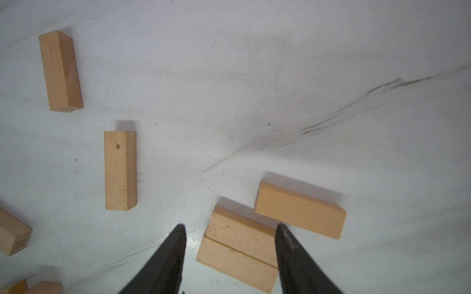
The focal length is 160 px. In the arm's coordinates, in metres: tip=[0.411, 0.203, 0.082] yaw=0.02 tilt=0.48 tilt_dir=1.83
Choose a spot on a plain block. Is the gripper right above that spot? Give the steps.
Plain block: at (233, 230)
Where the gripper would land: (236, 192)
Gap right in the image ~ -0.003 m
Gap up in the image ~ -0.031 m
Image right, in the arm's axes = (cos(yaw), sin(yaw)) = (cos(0.02), sin(0.02)) = (1.000, 0.020)
Image up, in the arm's axes = (-sin(yaw), cos(yaw)) = (-0.020, 1.000)
Move = gap right * image right + gap up * image up = -0.003 * (1.000, 0.020) + (-0.031) * (-0.020, 1.000) = (-0.002, -0.031) m
New position = tip + move = (0.411, 0.203) + (-0.002, -0.031) = (0.409, 0.172) m
Length of the move = sqrt((-0.002)**2 + (-0.031)**2) = 0.031 m
Lined up (within 0.02 m)? 0.031 >= 0.02, so no
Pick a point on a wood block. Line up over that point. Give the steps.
Wood block: at (56, 43)
Where the gripper would land: (236, 192)
Gap right in the image ~ -0.185 m
Gap up in the image ~ 0.143 m
Image right, in the arm's axes = (cos(yaw), sin(yaw)) = (cos(0.02), sin(0.02)) = (1.000, 0.020)
Image up, in the arm's axes = (-sin(yaw), cos(yaw)) = (-0.020, 1.000)
Move = gap right * image right + gap up * image up = -0.185 * (1.000, 0.020) + 0.143 * (-0.020, 1.000) = (-0.188, 0.139) m
New position = tip + move = (0.411, 0.203) + (-0.188, 0.139) = (0.223, 0.342) m
Length of the move = sqrt((-0.188)**2 + 0.139**2) = 0.234 m
Lined up before moving (within 0.02 m)? 0.234 >= 0.02, so no
